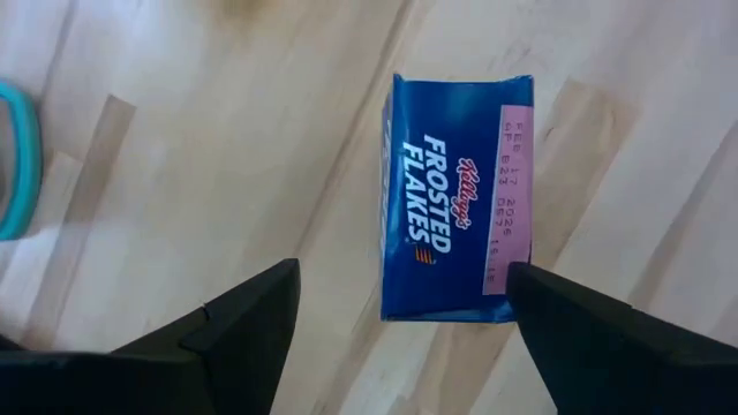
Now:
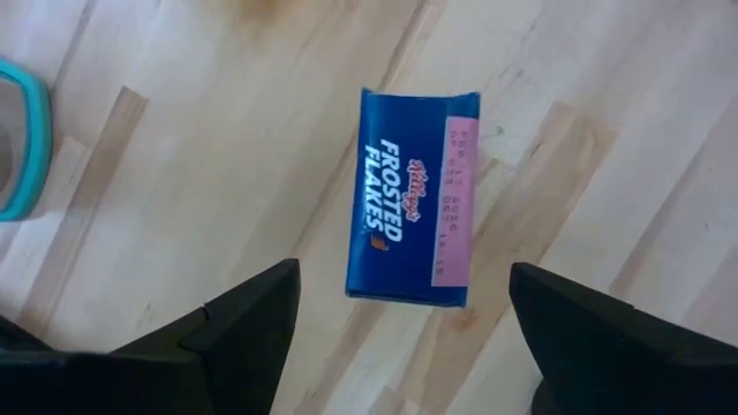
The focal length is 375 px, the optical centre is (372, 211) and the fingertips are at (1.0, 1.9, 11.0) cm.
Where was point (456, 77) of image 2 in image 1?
[456, 61]
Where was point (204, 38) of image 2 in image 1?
[188, 38]
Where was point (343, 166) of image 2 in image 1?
[339, 165]
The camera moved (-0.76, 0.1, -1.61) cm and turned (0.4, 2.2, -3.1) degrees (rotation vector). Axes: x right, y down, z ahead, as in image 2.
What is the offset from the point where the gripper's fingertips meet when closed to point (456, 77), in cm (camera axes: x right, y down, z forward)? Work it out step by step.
In image 1: (456, 61)
Lens distortion: small
With the camera's turn undone = (456, 61) rotated by (-0.4, -2.2, 3.1) degrees = (449, 70)
Parallax in x = 449 − 456 = -7 px, too small to triangulate
Estimated depth ≈ 23.4 cm
Right of the camera = (x − centre x) × depth ÷ focal length = (456 − 372) × 23.4 ÷ 375 = 5.2 cm
Down from the camera = (y − centre y) × depth ÷ focal length = (77 − 211) × 23.4 ÷ 375 = -8.4 cm
Offset = (right, down, depth) − fingertips = (5.2, -8.4, 23.4) − (1.0, 1.9, 11.0) = (4.2, -10.3, 12.4) cm
Between the fingers? no
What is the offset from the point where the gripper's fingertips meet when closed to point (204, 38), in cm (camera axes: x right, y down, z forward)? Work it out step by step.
In image 1: (188, 38)
Lens distortion: small
With the camera's turn undone = (188, 38) rotated by (-0.4, -2.2, 3.1) degrees = (180, 28)
Parallax in x = 180 − 204 = -24 px
Pixels from centre = 180 − 372 = -192 px
Depth = (focal length × move right − pixels from centre × move ahead) ÷ parallax = (375 × (-0.76) − (-192) × (-1.61)) ÷ (-24) = (-285 − 309.12) ÷ (-24) = -594.12 ÷ (-24) = 24.8 cm
Right of the camera ≈ -11.2 cm
Down from the camera ≈ -11.6 cm
Offset = (right, down, depth) − fingertips = (-11.2, -11.6, 24.8) − (1.0, 1.9, 11.0) = (-12.2, -13.5, 13.8) cm
Between the fingers? no
